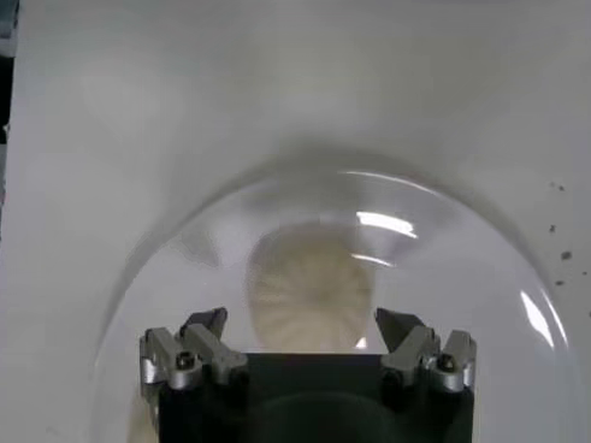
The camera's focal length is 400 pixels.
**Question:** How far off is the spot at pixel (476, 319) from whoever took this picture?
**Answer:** around 27.9 centimeters

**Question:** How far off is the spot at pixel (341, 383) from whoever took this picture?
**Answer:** around 15.0 centimeters

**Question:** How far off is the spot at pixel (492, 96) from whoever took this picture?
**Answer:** around 30.1 centimeters

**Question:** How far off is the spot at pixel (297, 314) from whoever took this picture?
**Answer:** around 27.1 centimeters

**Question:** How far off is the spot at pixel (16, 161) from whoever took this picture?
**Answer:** around 27.4 centimeters

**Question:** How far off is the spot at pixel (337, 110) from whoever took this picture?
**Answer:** around 29.3 centimeters

